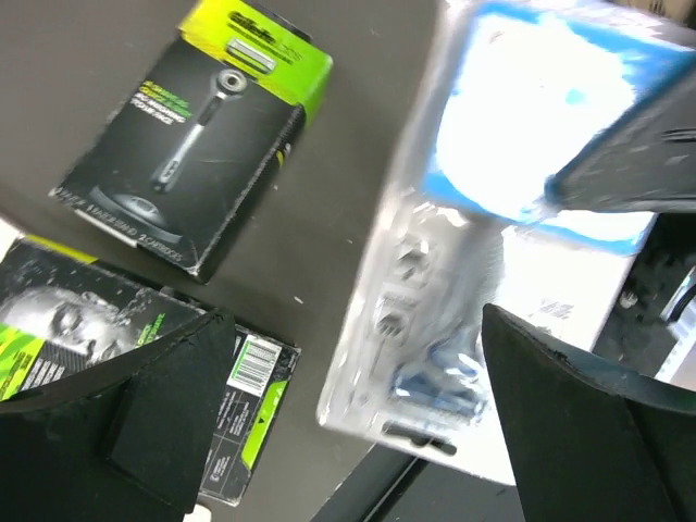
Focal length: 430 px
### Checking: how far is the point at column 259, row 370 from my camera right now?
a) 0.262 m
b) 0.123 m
a)

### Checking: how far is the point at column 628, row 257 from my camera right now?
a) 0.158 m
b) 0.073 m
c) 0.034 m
a)

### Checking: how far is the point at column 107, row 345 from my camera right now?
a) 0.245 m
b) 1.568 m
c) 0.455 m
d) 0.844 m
a)

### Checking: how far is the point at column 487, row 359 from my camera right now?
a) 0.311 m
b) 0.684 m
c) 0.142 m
c)

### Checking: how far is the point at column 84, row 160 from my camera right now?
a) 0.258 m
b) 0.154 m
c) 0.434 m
a)

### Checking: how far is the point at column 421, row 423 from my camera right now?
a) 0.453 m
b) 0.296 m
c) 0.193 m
c)

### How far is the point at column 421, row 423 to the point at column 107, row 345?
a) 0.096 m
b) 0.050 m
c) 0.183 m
c)

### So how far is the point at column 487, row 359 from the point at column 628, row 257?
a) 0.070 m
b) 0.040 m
a)

